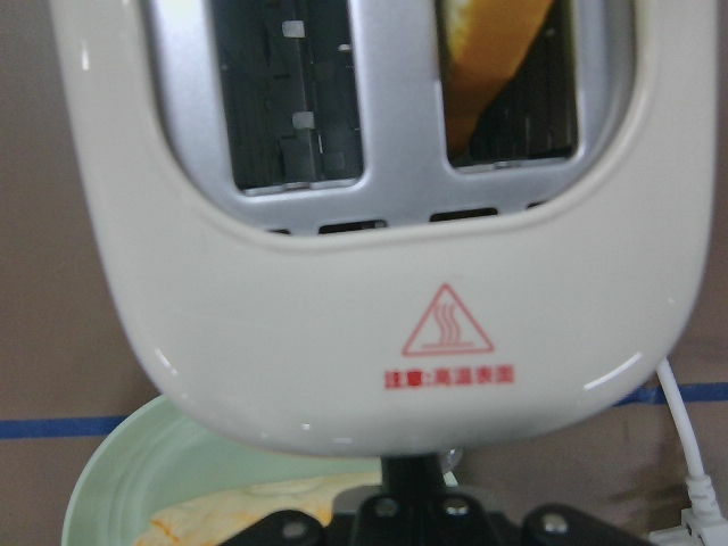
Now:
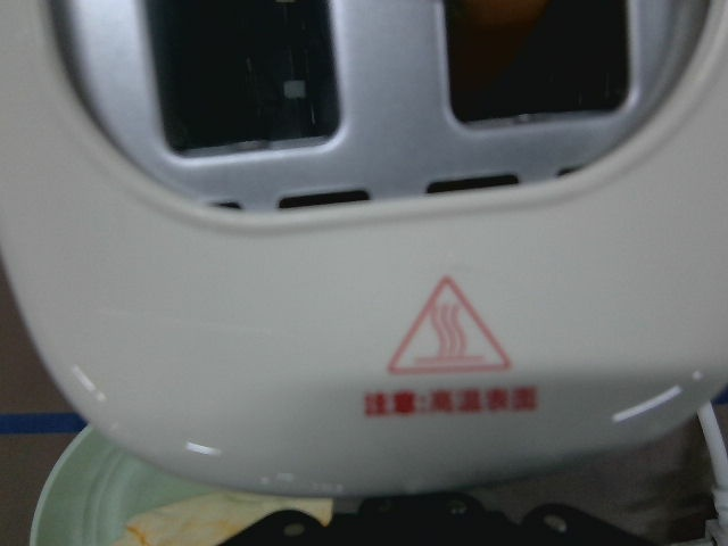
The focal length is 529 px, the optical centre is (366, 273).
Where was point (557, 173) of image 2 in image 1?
[527, 206]
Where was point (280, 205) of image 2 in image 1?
[319, 231]
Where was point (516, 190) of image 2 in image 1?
[496, 219]
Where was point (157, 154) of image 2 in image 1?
[228, 194]
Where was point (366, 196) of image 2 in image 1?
[384, 224]
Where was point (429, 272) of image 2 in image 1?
[432, 280]
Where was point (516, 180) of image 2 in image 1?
[496, 211]
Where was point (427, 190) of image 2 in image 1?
[429, 219]
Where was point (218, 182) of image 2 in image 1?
[274, 214]
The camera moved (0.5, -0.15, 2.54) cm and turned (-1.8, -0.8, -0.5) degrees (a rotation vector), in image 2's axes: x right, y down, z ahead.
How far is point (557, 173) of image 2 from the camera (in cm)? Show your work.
In image 1: (527, 206)
Lens distortion: small
Without the rotation = (527, 206) rotated by (1.8, 0.8, 0.5) degrees = (537, 190)
Disparity in x = 537 − 557 = -20 px
Pixels from centre = 537 − 366 = 171 px
Depth = (focal length × move right − pixels from centre × move ahead) ÷ disparity = (529 × 0.5 − 171 × 2.54) ÷ (-20) = (264.5 − 434.34) ÷ (-20) = -169.84 ÷ (-20) = 8.5 cm
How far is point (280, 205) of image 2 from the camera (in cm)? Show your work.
In image 1: (319, 231)
Lens distortion: small
Without the rotation = (319, 231) rotated by (1.8, 0.8, 0.5) degrees = (327, 214)
Disparity in x = 327 − 280 = 47 px
Pixels from centre = 327 − 366 = -39 px
Depth = (focal length × move right − pixels from centre × move ahead) ÷ disparity = (529 × 0.5 − (-39) × 2.54) ÷ 47 = (264.5 − (-99.06)) ÷ 47 = 363.56 ÷ 47 = 7.7 cm
